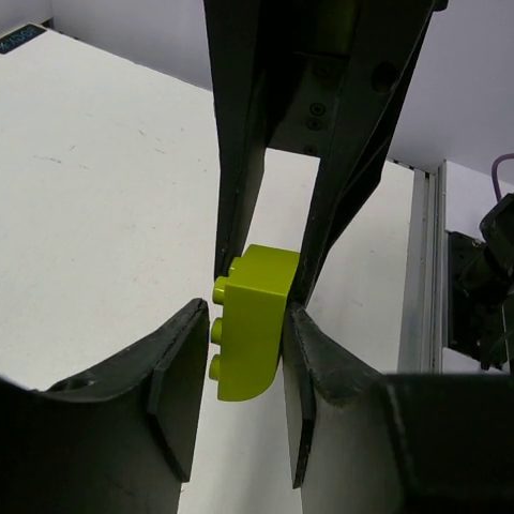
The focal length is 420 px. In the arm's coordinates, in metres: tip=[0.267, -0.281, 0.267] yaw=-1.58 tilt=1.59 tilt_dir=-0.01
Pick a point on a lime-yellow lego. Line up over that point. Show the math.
Lime-yellow lego: pixel (253, 293)
Spot straight below the gripper: (243, 308)
Error right in the image ~ -0.002 m
Error up in the image ~ -0.009 m (measured in the arm's xy plane; from this camera angle, the point appears above the landing spot)
Image right, in the arm's axes = (cos(yaw), sin(yaw)) = (cos(-1.58), sin(-1.58)) = (-0.009, -1.000)
Image up, in the arm's axes = (-sin(yaw), cos(yaw)) = (1.000, -0.009)
Move = error right * image right + error up * image up = -0.002 * (-0.009, -1.000) + (-0.009) * (1.000, -0.009) = (-0.009, 0.002) m
Target = tip + move = (0.267, -0.281) + (-0.009, 0.002) = (0.258, -0.279) m
Length of the move = sqrt((-0.009)**2 + 0.002**2) = 0.009 m
Lined up before the move (within 0.02 m)? 0.009 < 0.02, so yes
